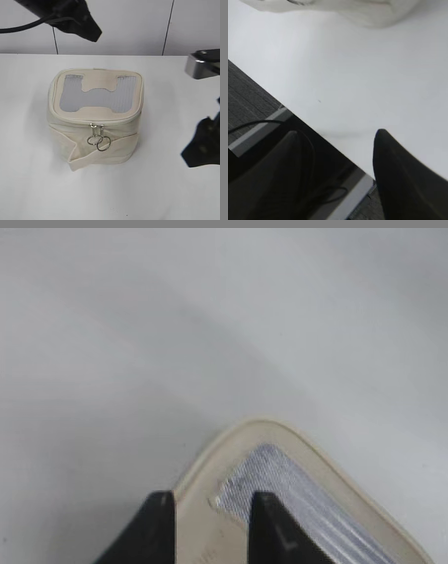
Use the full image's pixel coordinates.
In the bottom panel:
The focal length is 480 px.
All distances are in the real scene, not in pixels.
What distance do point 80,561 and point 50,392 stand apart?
139 mm

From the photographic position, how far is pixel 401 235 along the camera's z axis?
55.6 cm

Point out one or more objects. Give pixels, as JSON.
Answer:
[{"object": "lid", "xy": [310, 499]}]

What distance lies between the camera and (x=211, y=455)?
0.39 metres

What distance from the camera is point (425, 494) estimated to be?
43.7 centimetres

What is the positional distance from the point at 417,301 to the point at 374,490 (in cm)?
21.7

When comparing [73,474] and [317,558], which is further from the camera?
[73,474]

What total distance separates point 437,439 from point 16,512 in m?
0.37

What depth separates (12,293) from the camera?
16.82 inches

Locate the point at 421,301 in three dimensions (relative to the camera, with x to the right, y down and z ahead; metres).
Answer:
(0.208, -0.100, 0.525)

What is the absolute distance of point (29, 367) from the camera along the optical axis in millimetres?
404

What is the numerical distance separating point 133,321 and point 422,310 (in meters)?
0.30

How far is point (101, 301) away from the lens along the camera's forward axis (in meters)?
0.44

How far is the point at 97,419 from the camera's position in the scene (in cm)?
39.9

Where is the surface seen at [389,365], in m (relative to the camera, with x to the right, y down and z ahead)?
(0.161, -0.030, 0.483)

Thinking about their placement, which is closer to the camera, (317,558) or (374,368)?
(317,558)

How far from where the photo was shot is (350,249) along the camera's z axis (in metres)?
0.53
